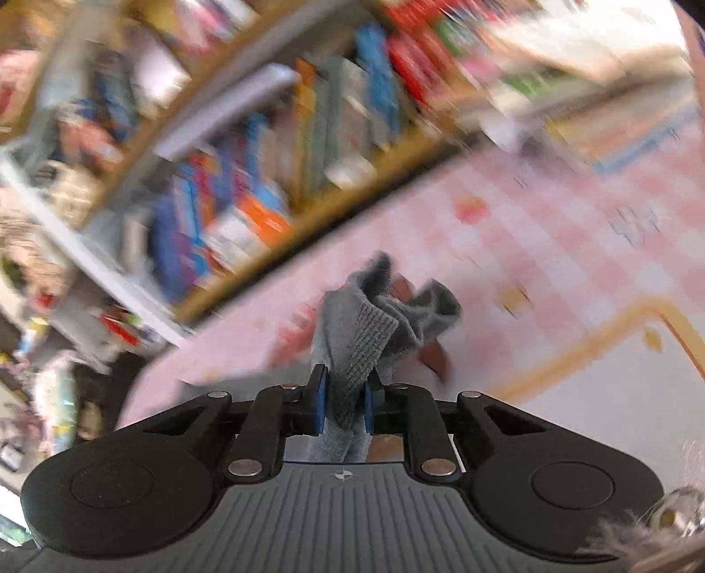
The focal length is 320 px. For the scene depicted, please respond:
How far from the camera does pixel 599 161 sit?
0.716 ft

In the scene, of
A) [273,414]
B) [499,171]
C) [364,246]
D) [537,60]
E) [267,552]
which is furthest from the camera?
[364,246]

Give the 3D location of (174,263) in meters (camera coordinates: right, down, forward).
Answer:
(-0.334, -0.060, 0.604)

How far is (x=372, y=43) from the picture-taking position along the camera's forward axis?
0.395 m

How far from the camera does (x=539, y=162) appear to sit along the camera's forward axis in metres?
0.280

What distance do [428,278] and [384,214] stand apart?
6.66 inches

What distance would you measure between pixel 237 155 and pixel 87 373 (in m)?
0.676

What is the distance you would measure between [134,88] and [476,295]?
0.576 meters

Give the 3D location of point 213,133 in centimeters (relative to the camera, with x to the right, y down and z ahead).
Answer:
(-17.9, -22.5, 40.0)

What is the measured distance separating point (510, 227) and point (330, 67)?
36.4cm

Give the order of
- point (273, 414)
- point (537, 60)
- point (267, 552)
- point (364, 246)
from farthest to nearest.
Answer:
point (364, 246), point (537, 60), point (273, 414), point (267, 552)

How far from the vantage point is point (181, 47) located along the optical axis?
0.358 m

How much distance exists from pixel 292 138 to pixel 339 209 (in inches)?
5.49

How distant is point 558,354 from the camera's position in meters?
0.164

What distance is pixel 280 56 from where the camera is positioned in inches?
18.10

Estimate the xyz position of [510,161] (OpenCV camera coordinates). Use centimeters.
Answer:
(19.3, -15.0, 31.8)

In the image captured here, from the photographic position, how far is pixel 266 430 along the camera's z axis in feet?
0.227

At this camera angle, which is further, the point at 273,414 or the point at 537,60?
the point at 537,60

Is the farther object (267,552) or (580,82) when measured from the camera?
(580,82)

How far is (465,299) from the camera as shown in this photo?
245 millimetres

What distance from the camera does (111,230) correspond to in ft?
1.924

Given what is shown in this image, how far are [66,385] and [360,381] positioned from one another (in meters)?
0.884

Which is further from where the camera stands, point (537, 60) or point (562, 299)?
point (537, 60)
